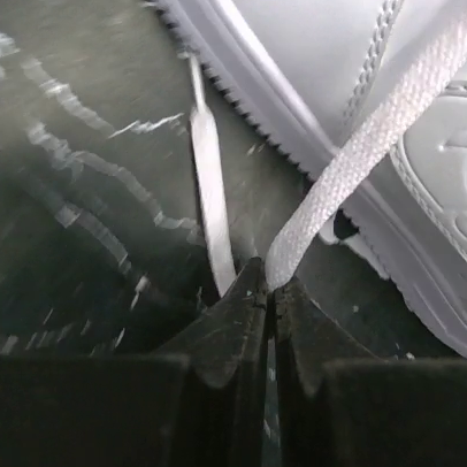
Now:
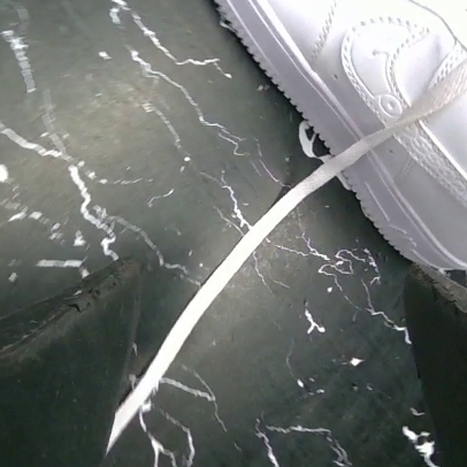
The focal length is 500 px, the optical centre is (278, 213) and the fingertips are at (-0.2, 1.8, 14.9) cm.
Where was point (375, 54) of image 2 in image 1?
[451, 147]
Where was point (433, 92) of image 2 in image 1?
out of view
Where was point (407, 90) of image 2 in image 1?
out of view
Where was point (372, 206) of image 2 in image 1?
[419, 305]
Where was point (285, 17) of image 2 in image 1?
[290, 68]
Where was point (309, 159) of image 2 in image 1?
[329, 245]
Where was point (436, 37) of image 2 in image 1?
out of view
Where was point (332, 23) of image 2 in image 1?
[373, 82]
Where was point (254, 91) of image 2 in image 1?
[242, 156]
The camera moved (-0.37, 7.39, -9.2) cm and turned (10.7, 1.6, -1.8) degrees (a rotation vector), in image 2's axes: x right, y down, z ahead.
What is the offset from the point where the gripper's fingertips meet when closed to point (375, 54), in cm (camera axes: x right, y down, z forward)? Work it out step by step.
Match in image 1: (451, 147)
Lens distortion: small
With the camera's turn undone = (451, 147) rotated by (-10.7, -1.6, 1.8) degrees = (435, 246)
Shift in y = 246 − 54 = 192 px
Pixels from centre = 246 − 213 = 33 px
Depth = (focal length × move down − pixels from centre × move ahead) / shift = (500 × 7.39 − 33 × (-9.2)) / 192 = (3695 − (-303.6)) / 192 = 3998.6 / 192 = 20.8 cm
Right of the camera = (x − centre x) × depth / focal length = (375 − 278) × 20.8 / 500 = 4.0 cm
Down from the camera = (y − centre y) × depth / focal length = (54 − 213) × 20.8 / 500 = -6.6 cm
Offset = (right, down, depth) − fingertips = (4.0, -6.6, 20.8) − (-0.2, 1.8, 14.9) = (4.2, -8.4, 5.9) cm
Between the fingers? no
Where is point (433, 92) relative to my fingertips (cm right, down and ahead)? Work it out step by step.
Match in image 1: out of view, so can't triangulate
Depth by eye ≈ 19.9 cm
Right of the camera = (x − centre x) × depth / focal length = (433 − 278) × 19.9 / 500 = 6.2 cm
Down from the camera = (y − centre y) × depth / focal length = (92 − 213) × 19.9 / 500 = -4.8 cm
Offset = (right, down, depth) − fingertips = (6.2, -4.8, 19.9) − (-0.2, 1.8, 14.9) = (6.4, -6.6, 5.0) cm
Between the fingers? no
